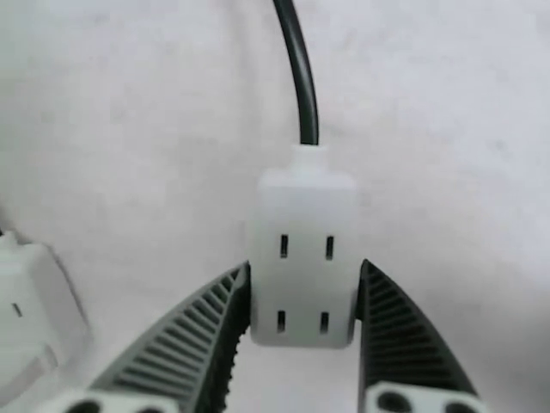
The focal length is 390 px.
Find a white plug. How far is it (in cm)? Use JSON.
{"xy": [304, 255], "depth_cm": 10.8}
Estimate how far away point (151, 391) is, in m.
0.079
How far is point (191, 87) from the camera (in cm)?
12.9
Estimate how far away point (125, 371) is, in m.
0.083
